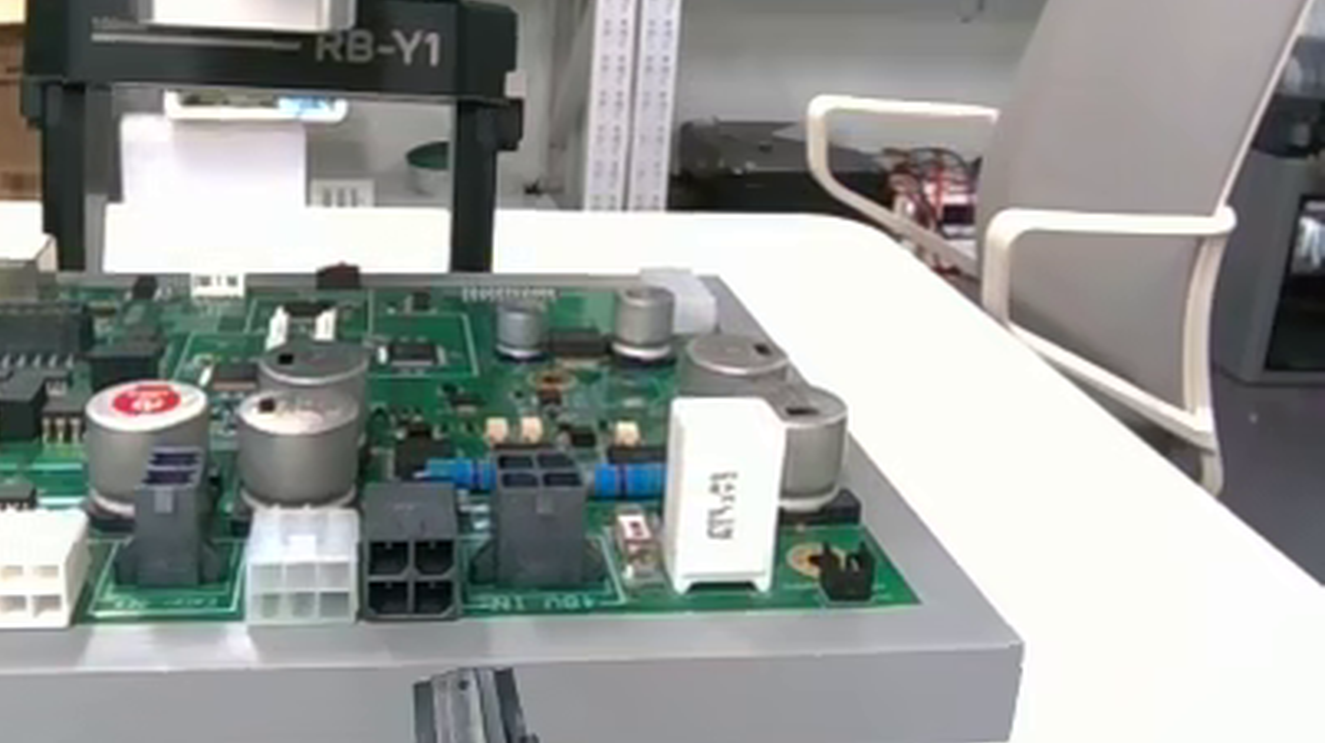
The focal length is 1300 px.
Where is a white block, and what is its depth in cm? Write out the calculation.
Position in the image: (724, 478)
Opposite edges: (719, 582), (728, 398)
Apparent size = sqrt((728 - 719)**2 + (582 - 398)**2) = 184 px
Actual size ~ 2.7 cm
Distance from the camera = focal length * actual size / apparent size = 1300 * 2.7 / 184 = 19.1 cm
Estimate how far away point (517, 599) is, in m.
0.187
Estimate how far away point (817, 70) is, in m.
2.998
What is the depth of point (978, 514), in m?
0.521
